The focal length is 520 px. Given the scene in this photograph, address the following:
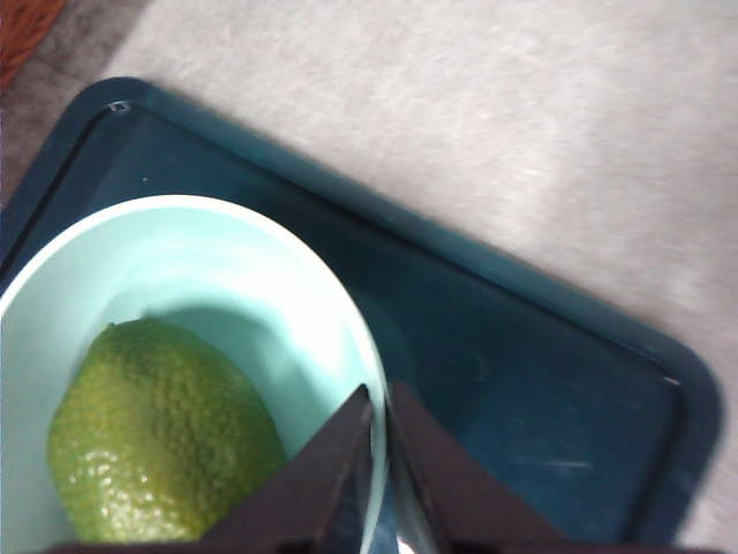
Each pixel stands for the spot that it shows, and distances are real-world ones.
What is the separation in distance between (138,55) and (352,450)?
0.665 feet

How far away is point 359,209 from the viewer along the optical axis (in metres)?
0.195

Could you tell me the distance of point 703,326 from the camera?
18.0cm

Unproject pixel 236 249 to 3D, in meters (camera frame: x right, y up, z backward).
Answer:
(-0.040, 0.007, -0.148)

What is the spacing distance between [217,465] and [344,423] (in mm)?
46

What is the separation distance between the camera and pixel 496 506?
0.239 feet

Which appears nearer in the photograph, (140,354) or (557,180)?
(140,354)

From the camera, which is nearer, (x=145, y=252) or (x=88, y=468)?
(x=88, y=468)

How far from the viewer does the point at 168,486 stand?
0.398ft

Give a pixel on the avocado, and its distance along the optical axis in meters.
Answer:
(163, 444), 0.125 meters

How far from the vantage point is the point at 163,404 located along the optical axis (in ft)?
0.426

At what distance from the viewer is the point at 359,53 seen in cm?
21.0

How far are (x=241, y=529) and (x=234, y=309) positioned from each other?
0.098 metres

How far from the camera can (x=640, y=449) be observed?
0.173m

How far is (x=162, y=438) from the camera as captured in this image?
0.413 ft

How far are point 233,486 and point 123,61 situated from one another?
18.4cm

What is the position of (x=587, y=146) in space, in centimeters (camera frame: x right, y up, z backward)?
(7.8, 4.8, -19.4)

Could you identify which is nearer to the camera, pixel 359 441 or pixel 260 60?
pixel 359 441
